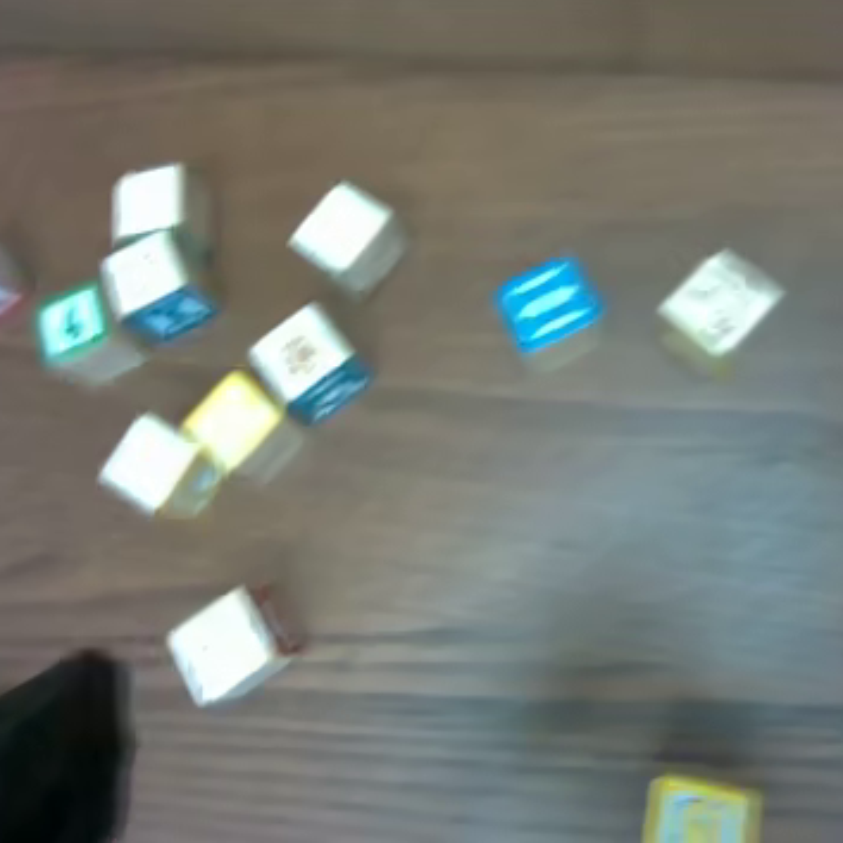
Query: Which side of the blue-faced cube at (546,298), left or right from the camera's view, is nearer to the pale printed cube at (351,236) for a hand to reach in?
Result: left
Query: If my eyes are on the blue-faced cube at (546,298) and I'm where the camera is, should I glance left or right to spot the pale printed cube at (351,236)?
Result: left
